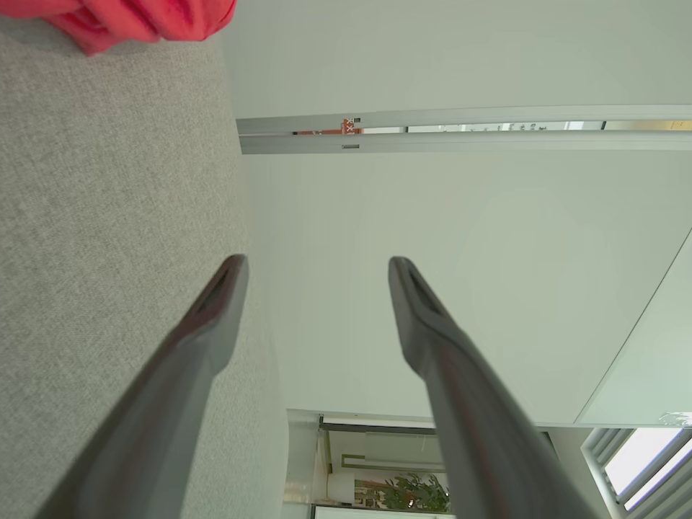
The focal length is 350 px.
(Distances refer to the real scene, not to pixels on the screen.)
Between the spot at pixel (x=43, y=99) and the spot at pixel (x=437, y=194), what's the distance?
=> The Euclidean distance from the spot at pixel (x=43, y=99) to the spot at pixel (x=437, y=194) measures 28.3 in.
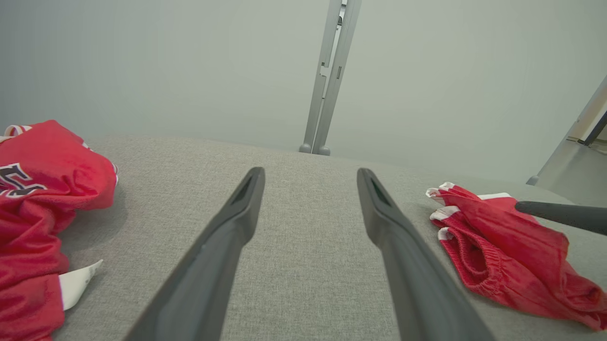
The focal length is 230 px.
Between the spot at pixel (x=197, y=259) and the shorts at (x=502, y=256), what's the distance?
=> The Euclidean distance from the spot at pixel (x=197, y=259) to the shorts at (x=502, y=256) measures 11.7 in.
